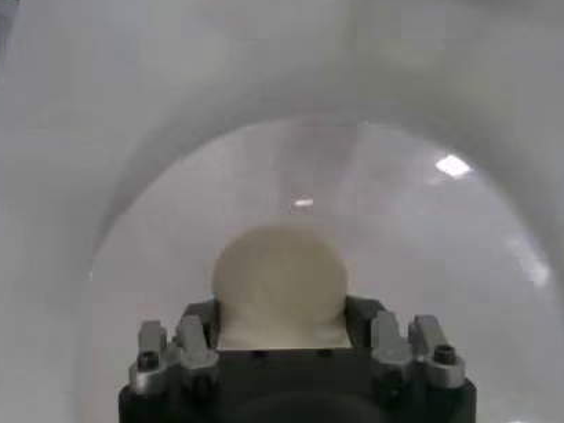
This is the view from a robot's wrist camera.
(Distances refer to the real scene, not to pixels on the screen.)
How far is the point at x=265, y=130 away from the point at x=561, y=369? Answer: Around 0.263 m.
the depth at the point at x=17, y=346? Answer: Around 0.289 m.
how far apart the point at x=17, y=346 and the point at x=561, y=390 Answer: Around 0.369 m.
What distance separates the point at x=17, y=51 from the camera? Answer: Around 0.292 m.
